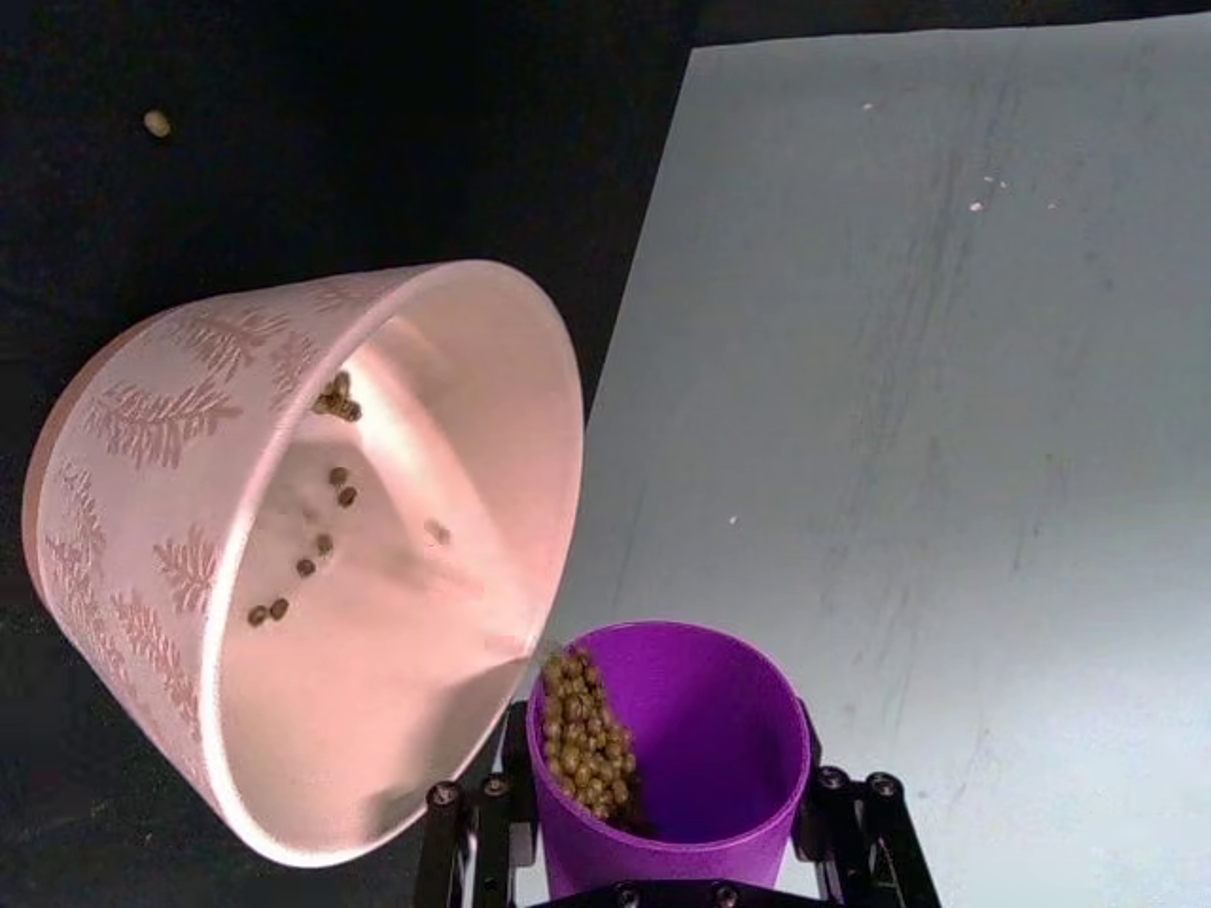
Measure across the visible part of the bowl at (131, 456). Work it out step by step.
True size ≈ 12.2 cm
Opposite edges: (122, 704), (561, 324)
Apparent size = sqrt((561 - 122)^2 + (704 - 324)^2) = 581 px
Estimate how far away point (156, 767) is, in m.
0.201
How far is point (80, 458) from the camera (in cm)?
14.0
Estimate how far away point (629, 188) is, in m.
0.399
